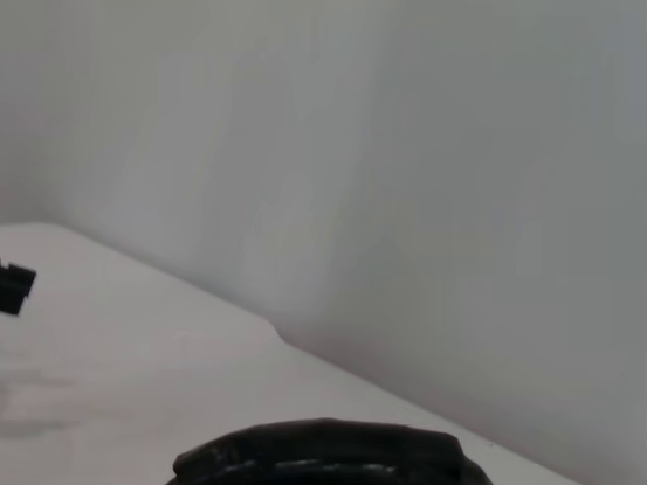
- Could you estimate how far the spot at <642, 386> is from the camera (centimeters)?
= 47.6
- camera to the spot at <140, 332> distance pls
Report lengths in centimeters.
= 64.7
- Do you think the spot at <641, 71> or the spot at <270, 166> is closer to the camera?
= spot at <641, 71>
- How far off is the spot at <130, 455> from whoever took this picture (centimeters)?
= 45.0
